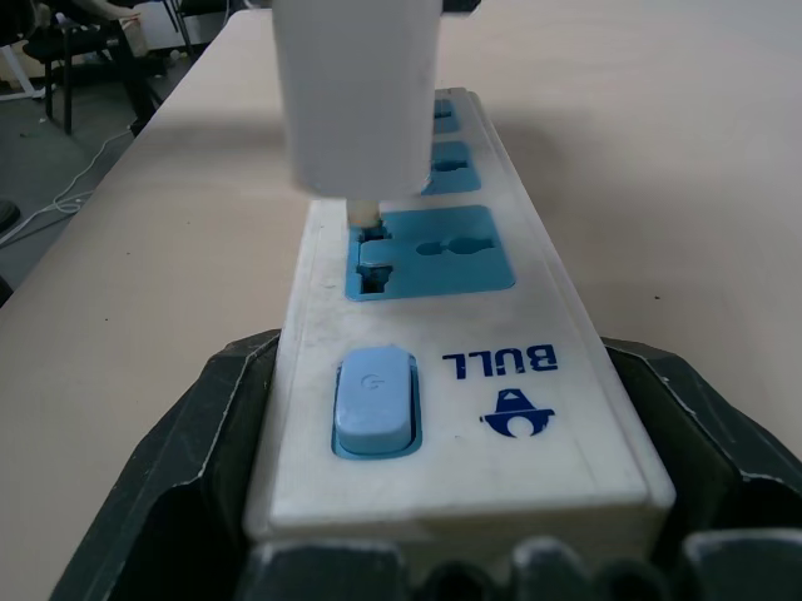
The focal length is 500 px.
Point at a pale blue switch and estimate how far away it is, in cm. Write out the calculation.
Position in the image: (374, 388)
Endpoints: (336, 400), (411, 400)
Span in pixels = 411 - 336 = 75 px
True span ≈ 1.0 cm
Distance from the camera = focal length * true span / span in pixels = 500 * 1.0 / 75 = 6.7 cm
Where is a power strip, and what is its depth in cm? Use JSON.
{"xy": [530, 441], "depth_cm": 6.5}
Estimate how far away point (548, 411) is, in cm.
6.8
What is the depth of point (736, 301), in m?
0.139
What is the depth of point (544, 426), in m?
0.067
